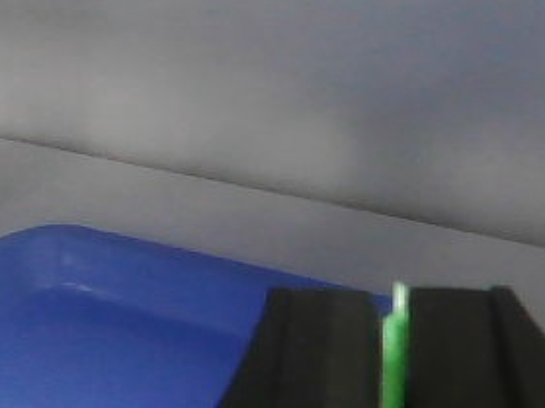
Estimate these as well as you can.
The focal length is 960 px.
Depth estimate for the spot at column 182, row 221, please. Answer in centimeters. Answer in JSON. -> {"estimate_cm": 65.4}
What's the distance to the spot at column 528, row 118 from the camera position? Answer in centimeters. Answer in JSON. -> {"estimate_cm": 56.7}
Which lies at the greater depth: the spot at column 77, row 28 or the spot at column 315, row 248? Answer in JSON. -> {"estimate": "spot at column 77, row 28"}
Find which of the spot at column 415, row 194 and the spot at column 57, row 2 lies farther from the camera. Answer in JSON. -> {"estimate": "spot at column 57, row 2"}
